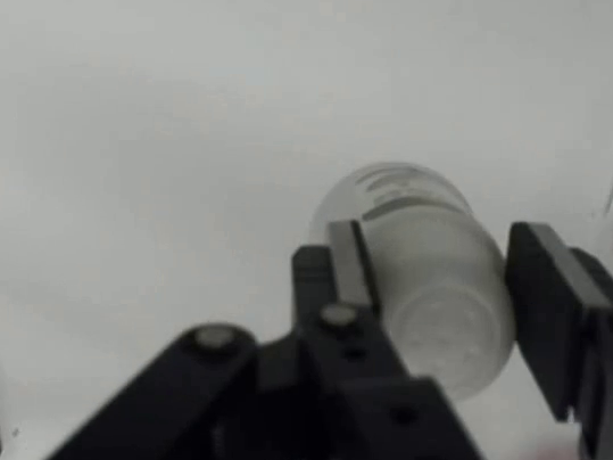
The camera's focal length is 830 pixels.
camera-to-spot at pixel x=562, y=247 distance:
6.1 in
d(the spot at pixel x=132, y=220, the spot at pixel x=601, y=322):
11.4 in
sensor-to-spot at pixel x=195, y=91 distance:
14.1 in
the spot at pixel x=601, y=322 distance to camera:
5.1 in
camera range to the spot at pixel x=47, y=0:
13.6 in
the spot at pixel x=132, y=220 distance from viewpoint:
15.4 in
